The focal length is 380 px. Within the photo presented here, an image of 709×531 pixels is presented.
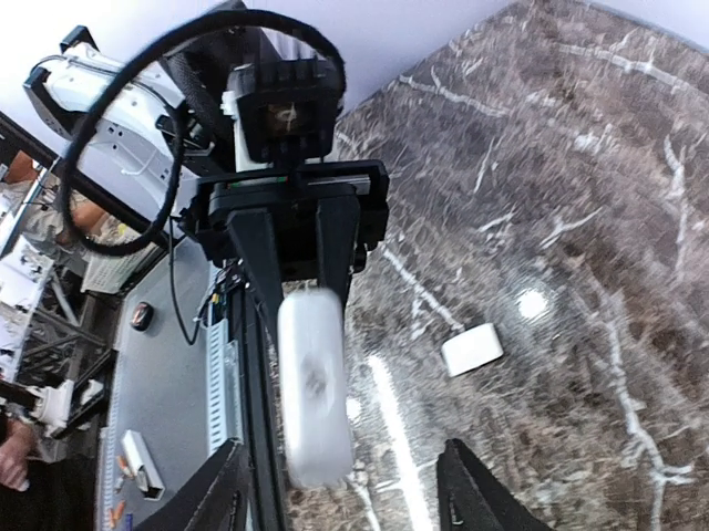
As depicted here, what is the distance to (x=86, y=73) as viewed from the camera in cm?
27.1

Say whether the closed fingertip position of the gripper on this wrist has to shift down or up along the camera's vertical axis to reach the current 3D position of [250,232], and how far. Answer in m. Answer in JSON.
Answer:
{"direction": "up", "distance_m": 0.067}

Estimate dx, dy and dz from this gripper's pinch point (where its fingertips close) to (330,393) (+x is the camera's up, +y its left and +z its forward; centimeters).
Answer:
(1.4, 0.4, 1.5)

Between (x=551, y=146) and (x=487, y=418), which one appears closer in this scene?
(x=487, y=418)

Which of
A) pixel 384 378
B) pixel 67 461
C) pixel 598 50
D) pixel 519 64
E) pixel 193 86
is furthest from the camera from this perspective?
pixel 67 461

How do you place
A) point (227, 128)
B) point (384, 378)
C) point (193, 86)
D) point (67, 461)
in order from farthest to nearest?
point (67, 461)
point (384, 378)
point (227, 128)
point (193, 86)

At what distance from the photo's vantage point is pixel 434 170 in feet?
1.519

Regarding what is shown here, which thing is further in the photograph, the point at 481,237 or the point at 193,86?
the point at 481,237

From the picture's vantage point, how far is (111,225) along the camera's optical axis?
0.990 m

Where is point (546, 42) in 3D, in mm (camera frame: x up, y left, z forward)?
(344, -311, 456)

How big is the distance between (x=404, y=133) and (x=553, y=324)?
368 millimetres

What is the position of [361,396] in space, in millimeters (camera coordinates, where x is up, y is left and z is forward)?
(-130, -18, 364)

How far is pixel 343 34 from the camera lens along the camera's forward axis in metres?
0.603

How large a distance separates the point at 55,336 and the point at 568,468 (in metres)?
3.852

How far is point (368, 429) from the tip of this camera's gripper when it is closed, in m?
0.268

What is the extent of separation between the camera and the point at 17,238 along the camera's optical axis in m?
0.784

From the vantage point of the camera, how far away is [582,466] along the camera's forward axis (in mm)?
214

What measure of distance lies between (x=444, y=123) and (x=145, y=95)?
390 mm

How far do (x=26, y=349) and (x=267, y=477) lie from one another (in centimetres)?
340.2

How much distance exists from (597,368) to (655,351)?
5.0cm

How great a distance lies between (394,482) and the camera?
0.295 meters

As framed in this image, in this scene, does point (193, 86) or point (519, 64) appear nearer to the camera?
point (193, 86)

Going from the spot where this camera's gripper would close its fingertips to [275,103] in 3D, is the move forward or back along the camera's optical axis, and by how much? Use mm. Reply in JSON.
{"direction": "forward", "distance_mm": 20}

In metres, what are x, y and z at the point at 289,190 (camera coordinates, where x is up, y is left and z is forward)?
(0.036, 0.026, 0.176)

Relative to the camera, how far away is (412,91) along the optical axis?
593 millimetres

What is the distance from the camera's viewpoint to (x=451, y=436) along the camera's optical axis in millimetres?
289

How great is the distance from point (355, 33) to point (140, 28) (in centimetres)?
39.3
